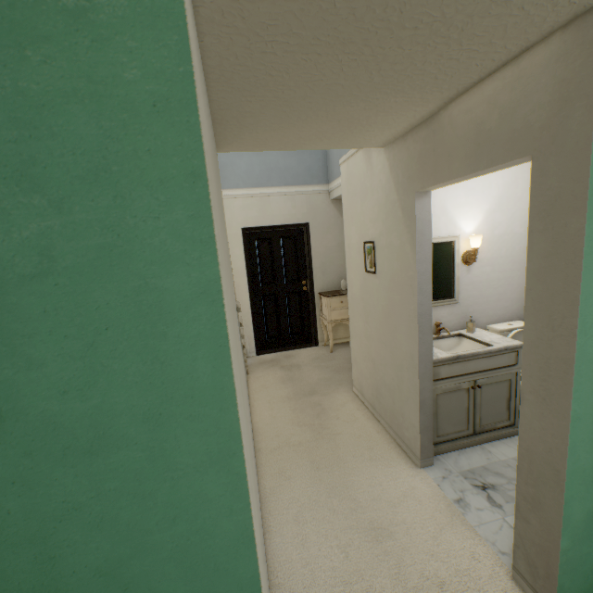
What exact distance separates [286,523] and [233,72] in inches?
99.8

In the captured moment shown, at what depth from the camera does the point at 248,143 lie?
6.35ft

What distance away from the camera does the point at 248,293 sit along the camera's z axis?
16.2ft

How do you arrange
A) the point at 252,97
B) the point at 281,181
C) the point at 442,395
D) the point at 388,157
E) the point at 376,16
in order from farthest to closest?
1. the point at 281,181
2. the point at 442,395
3. the point at 388,157
4. the point at 252,97
5. the point at 376,16

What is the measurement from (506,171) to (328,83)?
7.76 ft

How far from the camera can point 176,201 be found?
545mm

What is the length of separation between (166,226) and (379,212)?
2.23 meters

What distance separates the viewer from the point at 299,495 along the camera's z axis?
7.22 feet

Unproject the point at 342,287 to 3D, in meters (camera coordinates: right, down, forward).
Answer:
(0.79, -0.15, 5.11)

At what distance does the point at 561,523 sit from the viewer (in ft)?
4.18

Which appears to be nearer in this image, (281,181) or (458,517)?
(458,517)

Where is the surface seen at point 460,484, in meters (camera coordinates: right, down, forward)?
(1.20, 1.37, 2.17)

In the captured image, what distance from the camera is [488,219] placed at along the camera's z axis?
2.82 meters

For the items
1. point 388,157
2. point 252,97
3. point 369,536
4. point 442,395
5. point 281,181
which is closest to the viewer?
point 252,97

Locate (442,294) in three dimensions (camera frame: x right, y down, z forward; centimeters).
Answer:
(140, -2, 284)

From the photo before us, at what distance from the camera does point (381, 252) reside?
2.54 m

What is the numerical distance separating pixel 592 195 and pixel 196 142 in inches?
52.2

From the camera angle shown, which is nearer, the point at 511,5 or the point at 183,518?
the point at 183,518

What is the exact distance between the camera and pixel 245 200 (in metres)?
4.70

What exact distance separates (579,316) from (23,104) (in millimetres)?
1681

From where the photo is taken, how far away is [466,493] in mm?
2092

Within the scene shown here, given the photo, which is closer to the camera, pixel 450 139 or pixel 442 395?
pixel 450 139

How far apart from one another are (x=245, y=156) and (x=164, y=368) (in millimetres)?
4664
